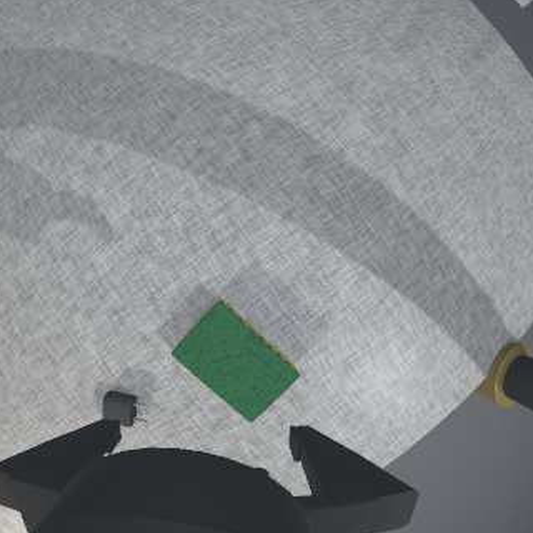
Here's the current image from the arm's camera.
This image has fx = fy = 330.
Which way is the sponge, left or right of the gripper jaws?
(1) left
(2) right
(2) right
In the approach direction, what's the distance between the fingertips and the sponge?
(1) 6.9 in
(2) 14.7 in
(1) 6.9 in
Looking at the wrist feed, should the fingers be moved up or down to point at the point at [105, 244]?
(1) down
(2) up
(2) up
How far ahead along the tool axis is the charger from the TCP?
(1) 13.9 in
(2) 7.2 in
(2) 7.2 in
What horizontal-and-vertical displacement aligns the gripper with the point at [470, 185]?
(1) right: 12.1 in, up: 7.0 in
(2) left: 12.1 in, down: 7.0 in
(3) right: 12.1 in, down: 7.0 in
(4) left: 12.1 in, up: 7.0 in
(1) right: 12.1 in, up: 7.0 in
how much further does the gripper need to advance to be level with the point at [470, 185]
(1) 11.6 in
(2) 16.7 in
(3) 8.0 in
(3) 8.0 in
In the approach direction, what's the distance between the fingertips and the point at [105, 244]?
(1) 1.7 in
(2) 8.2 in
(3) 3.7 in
(2) 8.2 in
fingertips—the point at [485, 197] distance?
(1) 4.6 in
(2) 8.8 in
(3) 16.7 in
(3) 16.7 in
